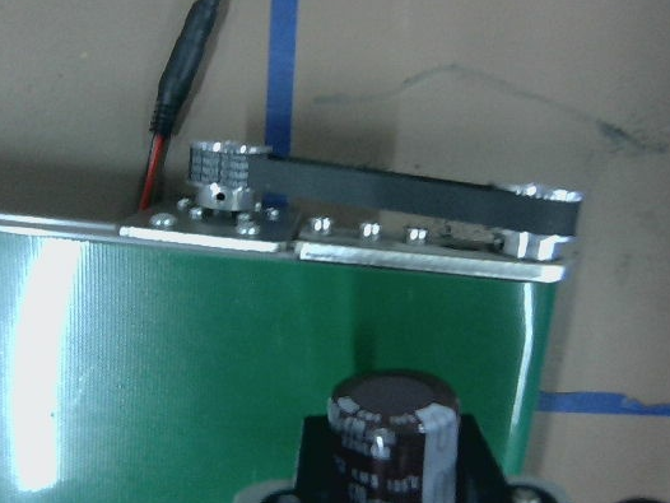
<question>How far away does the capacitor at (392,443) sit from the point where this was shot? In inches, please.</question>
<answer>5.0 inches or so.</answer>
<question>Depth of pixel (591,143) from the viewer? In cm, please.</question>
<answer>About 22.3 centimetres from the camera.</answer>
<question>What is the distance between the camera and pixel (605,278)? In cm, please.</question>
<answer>Maybe 23.5 centimetres.</answer>
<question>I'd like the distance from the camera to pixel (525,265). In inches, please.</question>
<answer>Approximately 6.3 inches.</answer>
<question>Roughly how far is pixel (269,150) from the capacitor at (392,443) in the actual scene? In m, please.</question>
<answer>They're about 0.113 metres apart.</answer>
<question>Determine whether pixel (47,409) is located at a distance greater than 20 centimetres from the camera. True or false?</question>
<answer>False.</answer>
